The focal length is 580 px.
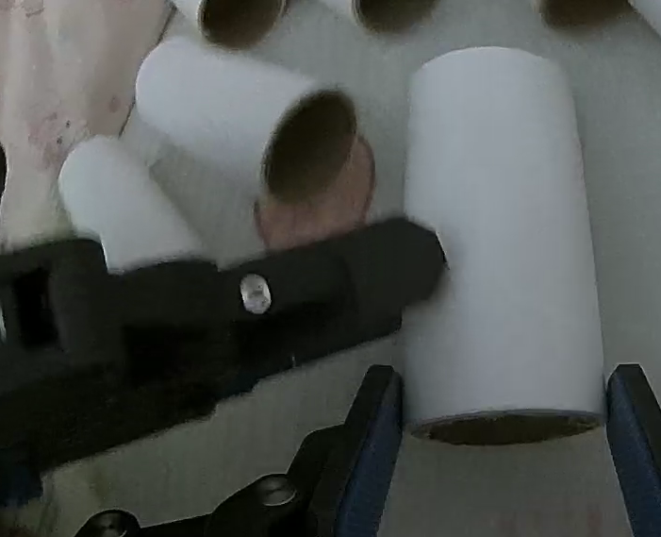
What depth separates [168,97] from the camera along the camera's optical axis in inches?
7.34

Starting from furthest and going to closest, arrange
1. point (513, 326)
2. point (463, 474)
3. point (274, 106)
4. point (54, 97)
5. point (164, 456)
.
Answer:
point (54, 97) > point (164, 456) > point (274, 106) > point (463, 474) > point (513, 326)

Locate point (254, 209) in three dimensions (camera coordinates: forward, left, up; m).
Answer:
(0.198, 0.027, 0.020)

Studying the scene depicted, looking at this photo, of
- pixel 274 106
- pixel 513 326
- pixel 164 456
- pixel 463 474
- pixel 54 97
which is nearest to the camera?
pixel 513 326

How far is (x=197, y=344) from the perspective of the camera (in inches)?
3.76

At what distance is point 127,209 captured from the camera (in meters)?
0.189

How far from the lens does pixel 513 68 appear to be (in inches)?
5.14

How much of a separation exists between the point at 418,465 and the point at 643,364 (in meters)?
0.061

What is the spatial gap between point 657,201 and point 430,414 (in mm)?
76

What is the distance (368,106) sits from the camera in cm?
18.2

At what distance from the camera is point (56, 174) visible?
255mm

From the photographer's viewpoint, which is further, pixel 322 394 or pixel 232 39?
pixel 232 39

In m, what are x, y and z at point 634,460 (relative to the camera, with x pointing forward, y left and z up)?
(0.083, -0.048, -0.033)

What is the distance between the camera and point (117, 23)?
26.5 cm

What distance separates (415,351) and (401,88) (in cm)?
9.4

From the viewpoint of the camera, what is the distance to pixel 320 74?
0.199 m

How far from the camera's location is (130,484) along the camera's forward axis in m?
0.202

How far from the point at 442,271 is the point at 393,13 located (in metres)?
0.115

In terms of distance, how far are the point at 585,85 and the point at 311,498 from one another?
12.6cm

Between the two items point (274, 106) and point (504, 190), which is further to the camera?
point (274, 106)

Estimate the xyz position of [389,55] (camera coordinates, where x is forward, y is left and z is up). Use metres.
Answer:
(0.183, -0.018, 0.070)

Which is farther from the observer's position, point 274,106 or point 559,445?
point 274,106

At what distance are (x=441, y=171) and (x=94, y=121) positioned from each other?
0.203 m
